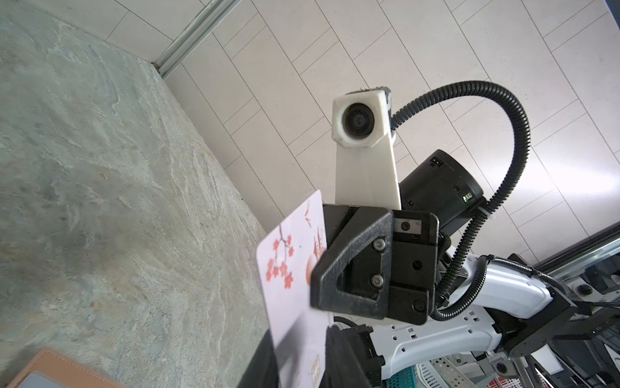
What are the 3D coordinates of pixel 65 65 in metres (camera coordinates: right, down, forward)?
(-0.371, -0.184, 0.361)

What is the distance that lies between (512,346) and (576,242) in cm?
49.9

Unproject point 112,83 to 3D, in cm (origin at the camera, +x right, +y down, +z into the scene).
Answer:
(-35.8, -18.8, 43.3)

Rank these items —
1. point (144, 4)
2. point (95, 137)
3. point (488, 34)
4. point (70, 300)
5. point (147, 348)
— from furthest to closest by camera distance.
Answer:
point (488, 34), point (144, 4), point (95, 137), point (147, 348), point (70, 300)

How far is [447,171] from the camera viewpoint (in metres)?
0.228

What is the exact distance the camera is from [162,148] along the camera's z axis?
0.455 m

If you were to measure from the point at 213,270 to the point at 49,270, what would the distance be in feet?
0.674

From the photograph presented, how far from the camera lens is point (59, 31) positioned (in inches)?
15.31

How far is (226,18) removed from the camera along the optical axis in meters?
0.646

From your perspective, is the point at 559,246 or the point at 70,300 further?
the point at 559,246

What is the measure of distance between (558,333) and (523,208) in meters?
0.401

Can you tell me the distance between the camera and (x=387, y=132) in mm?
160

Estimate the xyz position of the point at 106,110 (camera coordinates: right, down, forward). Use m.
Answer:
(-0.325, -0.125, 0.380)

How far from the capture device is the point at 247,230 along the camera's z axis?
55.4 centimetres

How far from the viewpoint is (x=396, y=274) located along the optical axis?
16.6 cm

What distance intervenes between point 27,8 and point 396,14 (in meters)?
0.707

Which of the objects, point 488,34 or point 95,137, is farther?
point 488,34

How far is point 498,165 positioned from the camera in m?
0.641

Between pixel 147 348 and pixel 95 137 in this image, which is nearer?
pixel 147 348

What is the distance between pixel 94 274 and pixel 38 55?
31.3 centimetres

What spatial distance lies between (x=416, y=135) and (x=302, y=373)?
0.658m

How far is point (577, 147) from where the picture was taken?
621 mm

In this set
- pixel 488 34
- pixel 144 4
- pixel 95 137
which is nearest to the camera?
pixel 95 137
